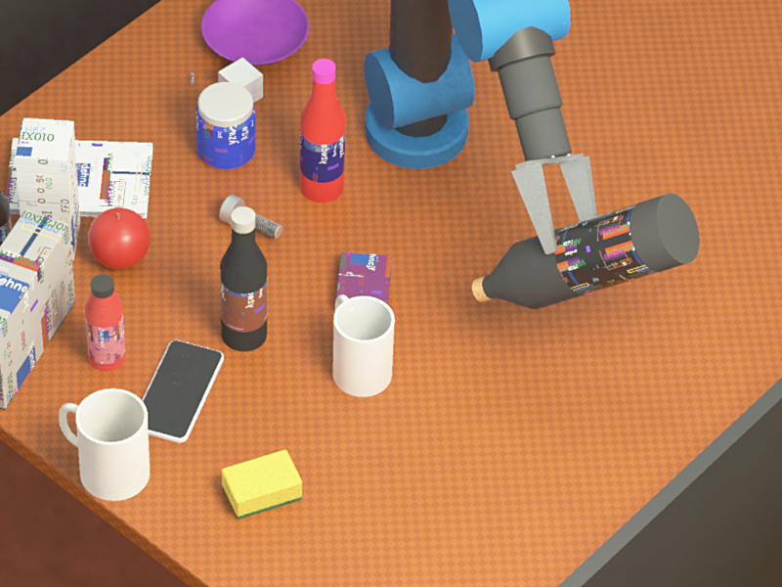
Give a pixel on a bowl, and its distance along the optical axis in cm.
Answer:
[255, 29], 456.4 cm

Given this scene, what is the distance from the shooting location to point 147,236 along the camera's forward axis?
4237mm

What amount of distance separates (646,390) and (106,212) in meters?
0.749

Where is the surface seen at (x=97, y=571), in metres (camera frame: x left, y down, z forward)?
(0.467, 0.442, 5.104)

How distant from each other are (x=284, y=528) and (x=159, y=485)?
0.171 meters

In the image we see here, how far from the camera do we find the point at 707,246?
4.325 m

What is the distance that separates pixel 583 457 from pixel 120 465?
0.590 m

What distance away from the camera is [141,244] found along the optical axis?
13.868 ft

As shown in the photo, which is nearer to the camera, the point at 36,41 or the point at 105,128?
the point at 105,128

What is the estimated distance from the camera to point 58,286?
414.3cm

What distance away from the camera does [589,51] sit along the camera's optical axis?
14.964 ft

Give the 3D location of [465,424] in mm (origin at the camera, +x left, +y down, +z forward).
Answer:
(-96, 167, 4113)

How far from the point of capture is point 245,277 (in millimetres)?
4073

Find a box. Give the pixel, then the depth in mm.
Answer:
(49, 171), 4145 mm

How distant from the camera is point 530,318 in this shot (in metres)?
4.232

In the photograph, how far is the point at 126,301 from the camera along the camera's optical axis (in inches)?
166.56

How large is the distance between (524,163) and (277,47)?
0.724m

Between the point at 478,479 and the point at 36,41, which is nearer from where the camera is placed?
the point at 478,479

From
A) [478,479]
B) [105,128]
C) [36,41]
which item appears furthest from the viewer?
[36,41]
